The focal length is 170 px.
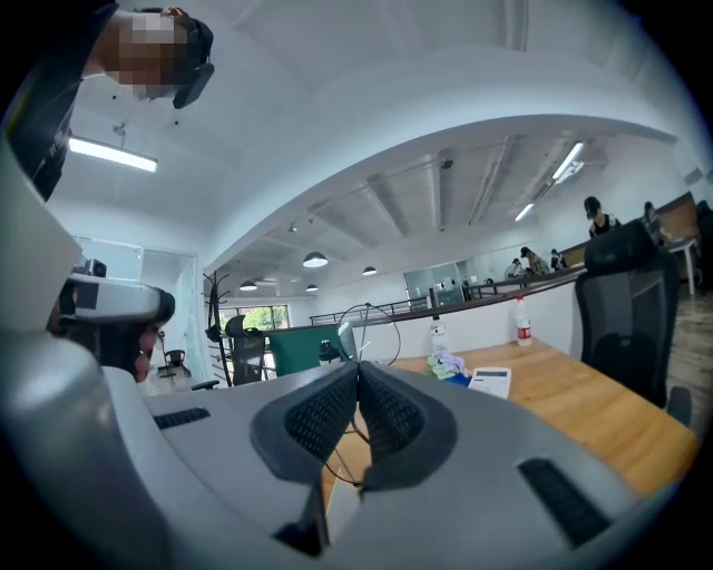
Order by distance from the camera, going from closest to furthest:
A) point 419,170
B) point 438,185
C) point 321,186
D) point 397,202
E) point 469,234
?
1. point 321,186
2. point 419,170
3. point 438,185
4. point 397,202
5. point 469,234

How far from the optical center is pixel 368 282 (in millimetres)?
6637

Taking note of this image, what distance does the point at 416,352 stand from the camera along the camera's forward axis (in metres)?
0.804

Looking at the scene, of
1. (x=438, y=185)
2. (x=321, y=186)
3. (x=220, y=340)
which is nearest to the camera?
(x=321, y=186)

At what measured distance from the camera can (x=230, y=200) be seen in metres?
2.126

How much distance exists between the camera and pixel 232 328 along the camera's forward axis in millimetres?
1132

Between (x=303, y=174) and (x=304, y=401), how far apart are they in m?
1.737

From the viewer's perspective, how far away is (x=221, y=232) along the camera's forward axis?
7.111 ft

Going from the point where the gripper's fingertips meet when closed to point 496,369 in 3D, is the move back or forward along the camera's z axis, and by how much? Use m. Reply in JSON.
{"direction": "forward", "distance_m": 0.291}

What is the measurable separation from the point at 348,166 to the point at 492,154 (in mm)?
3312

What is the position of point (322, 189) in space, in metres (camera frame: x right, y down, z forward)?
(-0.304, -0.800, 1.337)

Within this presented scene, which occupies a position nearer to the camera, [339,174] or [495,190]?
[339,174]

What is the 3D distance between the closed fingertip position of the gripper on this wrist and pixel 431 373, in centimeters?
64.4

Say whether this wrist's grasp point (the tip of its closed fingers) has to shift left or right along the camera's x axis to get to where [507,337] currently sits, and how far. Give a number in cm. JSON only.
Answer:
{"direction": "right", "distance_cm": 71.2}

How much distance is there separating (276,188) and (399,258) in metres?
5.203

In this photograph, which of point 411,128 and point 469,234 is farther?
point 469,234

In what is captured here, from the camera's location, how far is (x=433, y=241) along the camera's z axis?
567.7 cm

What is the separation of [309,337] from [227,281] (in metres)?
5.388

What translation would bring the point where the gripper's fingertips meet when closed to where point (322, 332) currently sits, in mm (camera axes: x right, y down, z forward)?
(-218, 271, 934)

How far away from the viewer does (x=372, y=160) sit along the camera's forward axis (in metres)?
1.097

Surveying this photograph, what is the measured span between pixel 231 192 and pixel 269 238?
7.152 feet

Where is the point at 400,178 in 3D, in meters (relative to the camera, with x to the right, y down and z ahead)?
(0.927, -2.234, 3.246)

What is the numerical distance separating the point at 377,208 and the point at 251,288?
4.275 m

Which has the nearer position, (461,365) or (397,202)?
(461,365)

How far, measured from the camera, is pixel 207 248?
2375 millimetres

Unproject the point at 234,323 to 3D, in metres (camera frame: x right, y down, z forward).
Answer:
(-0.967, 0.327, 1.130)

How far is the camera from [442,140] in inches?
36.27
